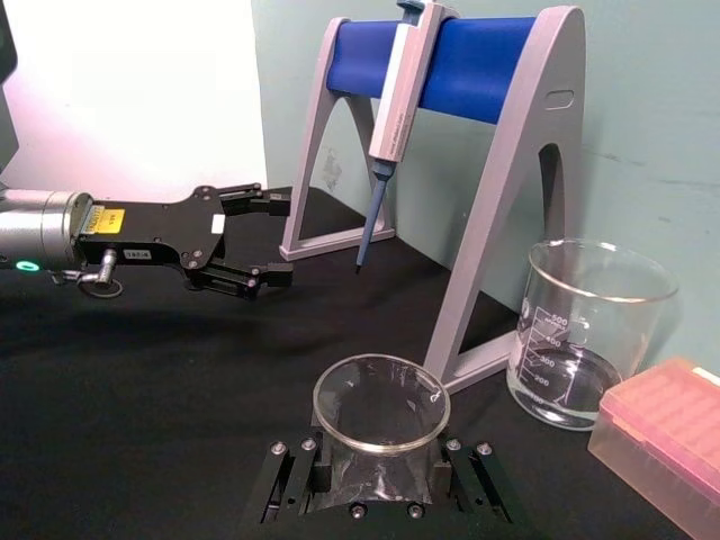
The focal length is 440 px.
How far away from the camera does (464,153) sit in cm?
49.2

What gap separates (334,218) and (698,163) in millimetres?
483

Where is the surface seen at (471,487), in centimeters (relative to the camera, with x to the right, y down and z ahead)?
(3.3, 6.2, 12.5)

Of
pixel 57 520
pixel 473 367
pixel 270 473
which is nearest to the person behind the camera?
pixel 270 473

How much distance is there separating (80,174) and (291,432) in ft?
2.87

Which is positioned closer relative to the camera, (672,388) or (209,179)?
(672,388)

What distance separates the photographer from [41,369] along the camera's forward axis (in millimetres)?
372

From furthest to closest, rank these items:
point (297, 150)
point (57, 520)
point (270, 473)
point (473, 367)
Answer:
point (297, 150), point (473, 367), point (57, 520), point (270, 473)

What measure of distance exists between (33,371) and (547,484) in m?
0.41

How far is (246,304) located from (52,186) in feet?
2.37

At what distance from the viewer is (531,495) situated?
11.06 inches

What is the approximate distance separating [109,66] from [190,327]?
71.4 centimetres

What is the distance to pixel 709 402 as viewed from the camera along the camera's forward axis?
11.12 inches

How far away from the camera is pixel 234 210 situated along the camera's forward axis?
0.37 meters

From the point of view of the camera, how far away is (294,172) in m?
0.94

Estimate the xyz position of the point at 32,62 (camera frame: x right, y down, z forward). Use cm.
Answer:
(-60.4, -38.6, 81.6)

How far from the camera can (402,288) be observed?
50.8 centimetres

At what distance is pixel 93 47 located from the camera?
0.84 m

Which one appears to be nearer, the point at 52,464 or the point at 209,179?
the point at 52,464

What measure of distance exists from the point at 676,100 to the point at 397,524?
1.108ft

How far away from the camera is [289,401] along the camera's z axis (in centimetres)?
34.8

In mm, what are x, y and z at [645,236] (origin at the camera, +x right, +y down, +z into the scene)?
(222, -26, 339)

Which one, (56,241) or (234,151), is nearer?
(56,241)
